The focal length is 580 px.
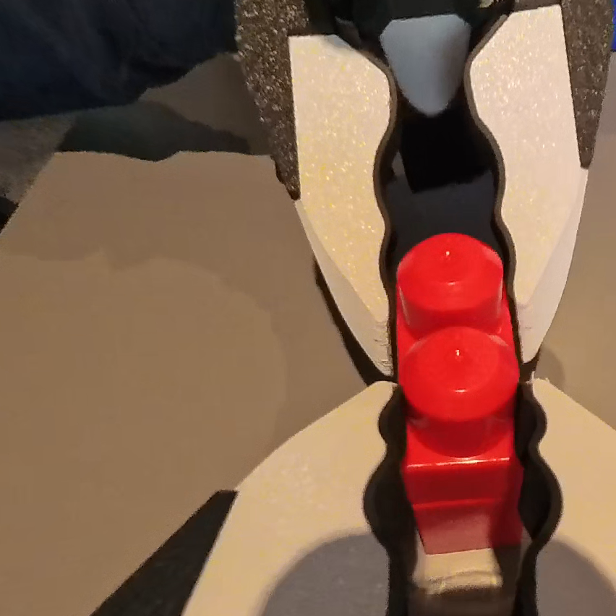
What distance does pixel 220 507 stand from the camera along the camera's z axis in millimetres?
92

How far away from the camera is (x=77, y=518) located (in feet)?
0.701

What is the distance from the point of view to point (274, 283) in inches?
10.67

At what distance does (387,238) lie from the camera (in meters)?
0.170

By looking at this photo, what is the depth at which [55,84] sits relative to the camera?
31.8 centimetres

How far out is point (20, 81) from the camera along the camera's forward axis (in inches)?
12.64

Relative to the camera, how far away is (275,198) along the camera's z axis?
31.2cm
